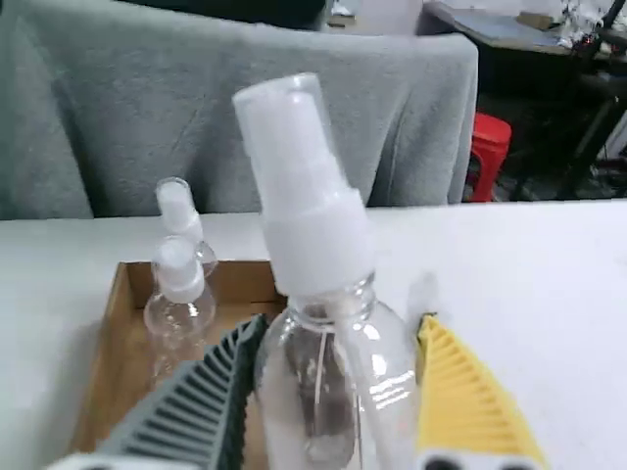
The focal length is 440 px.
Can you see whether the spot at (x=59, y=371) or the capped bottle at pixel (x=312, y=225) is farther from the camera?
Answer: The spot at (x=59, y=371)
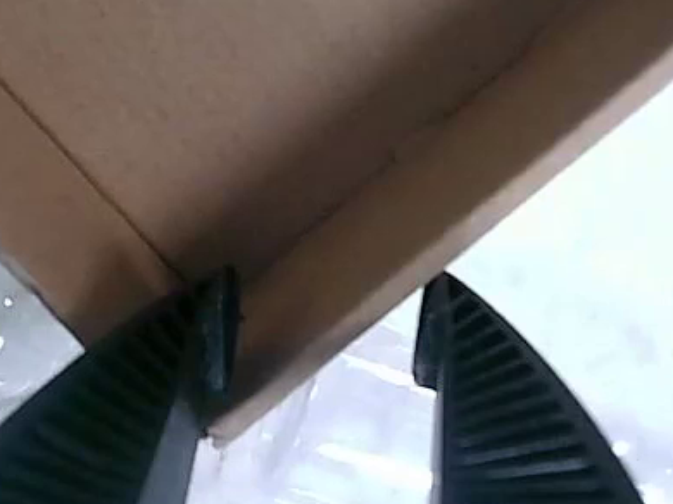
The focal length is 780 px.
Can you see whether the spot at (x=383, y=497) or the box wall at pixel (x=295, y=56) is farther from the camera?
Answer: The spot at (x=383, y=497)
